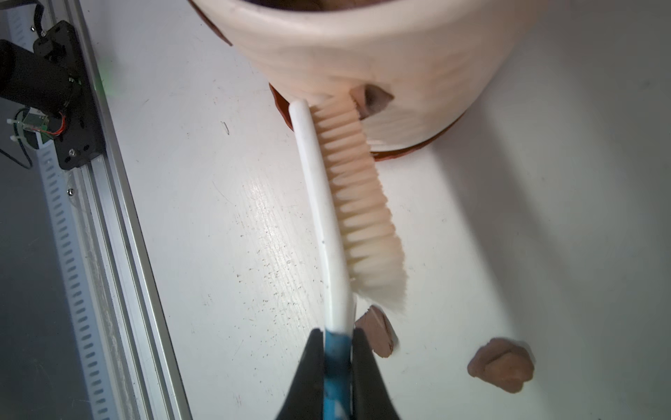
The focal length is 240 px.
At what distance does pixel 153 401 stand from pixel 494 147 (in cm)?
46.6

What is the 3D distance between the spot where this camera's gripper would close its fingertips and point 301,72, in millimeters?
105

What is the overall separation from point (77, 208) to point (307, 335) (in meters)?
0.361

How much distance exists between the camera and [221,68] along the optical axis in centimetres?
29.1

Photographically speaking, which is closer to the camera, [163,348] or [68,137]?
[163,348]

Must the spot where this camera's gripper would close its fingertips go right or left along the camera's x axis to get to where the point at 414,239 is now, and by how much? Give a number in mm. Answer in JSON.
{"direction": "right", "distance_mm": 77}

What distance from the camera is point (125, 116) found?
1.049ft

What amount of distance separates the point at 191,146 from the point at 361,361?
1.026 feet

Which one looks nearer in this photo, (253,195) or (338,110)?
(338,110)

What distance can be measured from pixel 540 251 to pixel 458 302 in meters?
0.083

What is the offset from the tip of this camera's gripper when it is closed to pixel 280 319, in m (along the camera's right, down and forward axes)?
(-0.062, 0.063, 0.163)

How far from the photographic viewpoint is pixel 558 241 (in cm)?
20.7

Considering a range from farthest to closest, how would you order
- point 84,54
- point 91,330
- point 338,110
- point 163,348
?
point 84,54 → point 91,330 → point 163,348 → point 338,110

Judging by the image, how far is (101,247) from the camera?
315mm

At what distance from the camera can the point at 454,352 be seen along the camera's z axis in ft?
0.723

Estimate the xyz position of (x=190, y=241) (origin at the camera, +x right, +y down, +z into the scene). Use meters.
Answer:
(-0.178, 0.039, 0.287)

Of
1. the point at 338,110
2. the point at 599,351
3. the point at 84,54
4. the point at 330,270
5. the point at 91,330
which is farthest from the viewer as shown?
the point at 84,54

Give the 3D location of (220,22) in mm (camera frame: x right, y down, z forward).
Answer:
(-47, -69, 95)

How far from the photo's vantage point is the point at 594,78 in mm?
208

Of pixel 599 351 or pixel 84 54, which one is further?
pixel 84 54

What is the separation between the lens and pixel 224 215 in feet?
0.916

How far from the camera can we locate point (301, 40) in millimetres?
81

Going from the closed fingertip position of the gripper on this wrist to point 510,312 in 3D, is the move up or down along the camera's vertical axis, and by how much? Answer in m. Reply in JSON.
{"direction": "down", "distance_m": 0.038}

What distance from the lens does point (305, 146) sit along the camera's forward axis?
3.70 inches

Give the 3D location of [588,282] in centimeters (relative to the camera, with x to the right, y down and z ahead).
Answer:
(21.6, 6.0, 20.1)

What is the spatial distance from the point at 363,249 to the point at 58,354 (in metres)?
0.481

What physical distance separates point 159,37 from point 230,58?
0.387ft
